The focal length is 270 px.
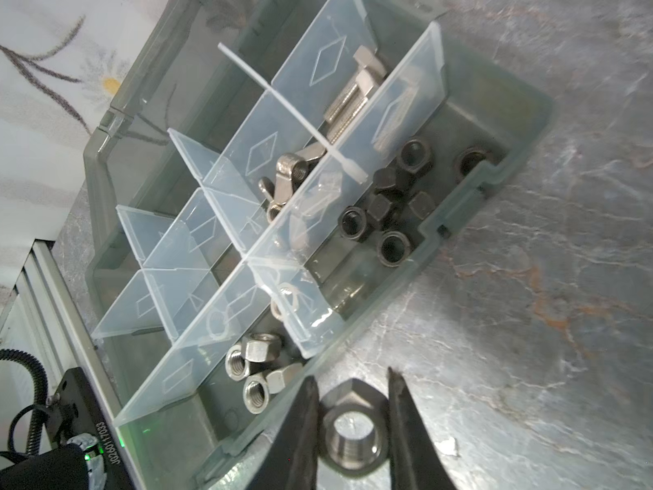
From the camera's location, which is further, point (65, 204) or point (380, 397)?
point (65, 204)

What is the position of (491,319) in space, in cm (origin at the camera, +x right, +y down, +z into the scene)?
(9.0, 3.8, 14.4)

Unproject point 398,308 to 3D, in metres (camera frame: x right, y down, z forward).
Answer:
(0.046, 0.037, 0.170)

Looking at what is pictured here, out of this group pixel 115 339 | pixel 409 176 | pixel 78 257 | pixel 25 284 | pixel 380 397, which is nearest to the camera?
pixel 380 397

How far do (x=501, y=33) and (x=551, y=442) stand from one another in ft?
0.699

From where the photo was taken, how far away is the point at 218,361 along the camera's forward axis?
23.4cm

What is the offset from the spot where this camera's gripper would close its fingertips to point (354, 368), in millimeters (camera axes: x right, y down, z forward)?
(11, 27, 85)

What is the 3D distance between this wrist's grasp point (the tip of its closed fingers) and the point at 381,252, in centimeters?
8.5

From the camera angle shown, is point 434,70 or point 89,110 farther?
point 89,110

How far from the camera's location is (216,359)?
0.745 feet

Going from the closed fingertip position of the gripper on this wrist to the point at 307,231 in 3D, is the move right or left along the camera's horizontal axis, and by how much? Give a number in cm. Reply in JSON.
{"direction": "left", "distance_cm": 1.9}

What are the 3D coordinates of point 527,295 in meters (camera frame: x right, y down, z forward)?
(0.106, 0.025, 0.137)

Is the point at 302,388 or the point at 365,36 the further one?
the point at 365,36

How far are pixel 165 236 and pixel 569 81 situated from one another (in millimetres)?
259

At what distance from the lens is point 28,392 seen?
0.379 m

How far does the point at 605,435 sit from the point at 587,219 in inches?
3.71

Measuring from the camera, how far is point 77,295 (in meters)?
0.374

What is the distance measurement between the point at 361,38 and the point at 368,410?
0.198 m

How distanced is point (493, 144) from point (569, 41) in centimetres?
6.6

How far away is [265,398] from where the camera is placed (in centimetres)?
19.6

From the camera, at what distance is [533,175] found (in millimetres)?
140

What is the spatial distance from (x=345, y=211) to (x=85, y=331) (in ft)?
1.176

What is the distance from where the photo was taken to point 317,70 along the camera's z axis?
17.6 centimetres

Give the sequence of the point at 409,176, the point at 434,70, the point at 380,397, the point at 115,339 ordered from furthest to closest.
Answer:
the point at 115,339, the point at 409,176, the point at 434,70, the point at 380,397

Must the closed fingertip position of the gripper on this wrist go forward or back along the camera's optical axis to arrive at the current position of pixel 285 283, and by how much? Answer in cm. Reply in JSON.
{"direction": "forward", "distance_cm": 7.1}

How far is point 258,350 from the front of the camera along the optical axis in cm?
19.0

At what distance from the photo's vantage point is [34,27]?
0.336m
